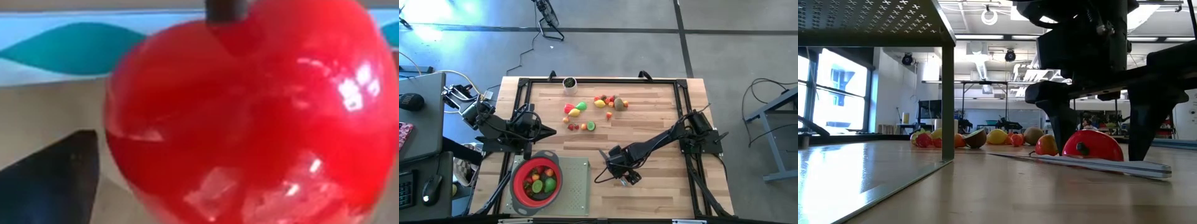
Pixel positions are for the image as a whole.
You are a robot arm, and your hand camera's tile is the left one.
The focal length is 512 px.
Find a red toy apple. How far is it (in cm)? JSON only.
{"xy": [250, 130], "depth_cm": 8.1}
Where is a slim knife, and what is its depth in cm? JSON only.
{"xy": [29, 51], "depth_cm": 9.9}
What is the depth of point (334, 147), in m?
0.083
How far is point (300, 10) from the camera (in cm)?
8.8
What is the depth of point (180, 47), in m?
0.087
